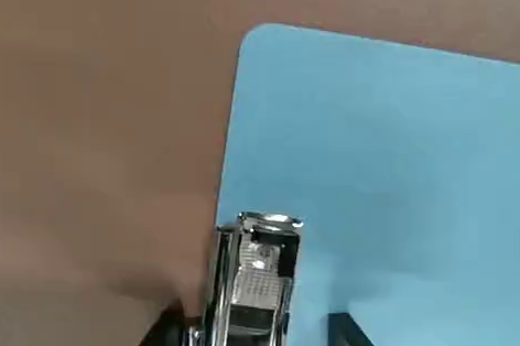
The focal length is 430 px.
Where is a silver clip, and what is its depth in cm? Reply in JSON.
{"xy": [253, 288], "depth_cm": 14.1}
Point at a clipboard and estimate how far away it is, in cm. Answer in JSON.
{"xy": [450, 194], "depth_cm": 14.5}
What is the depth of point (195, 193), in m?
0.145
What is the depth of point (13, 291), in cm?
14.9
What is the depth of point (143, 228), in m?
0.147
